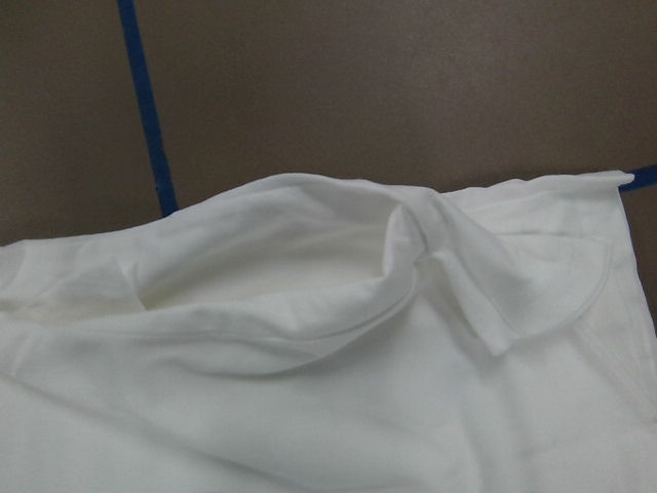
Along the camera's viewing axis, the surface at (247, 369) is 0.23 meters out.
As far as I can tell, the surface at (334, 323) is 0.21 meters from the camera.
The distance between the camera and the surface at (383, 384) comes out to 0.24 meters.
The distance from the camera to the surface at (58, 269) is 0.25 meters.
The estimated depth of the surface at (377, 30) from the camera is 0.26 meters.
